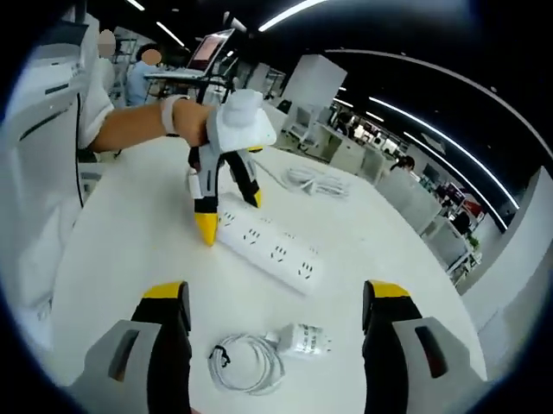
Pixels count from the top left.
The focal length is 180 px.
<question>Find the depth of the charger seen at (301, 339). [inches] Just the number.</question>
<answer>5.9</answer>
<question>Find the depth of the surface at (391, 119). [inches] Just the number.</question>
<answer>158.1</answer>
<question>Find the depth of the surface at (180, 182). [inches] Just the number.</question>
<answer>12.6</answer>
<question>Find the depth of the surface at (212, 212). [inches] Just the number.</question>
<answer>8.7</answer>
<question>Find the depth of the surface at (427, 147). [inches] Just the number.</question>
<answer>137.0</answer>
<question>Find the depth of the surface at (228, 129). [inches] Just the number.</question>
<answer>7.0</answer>
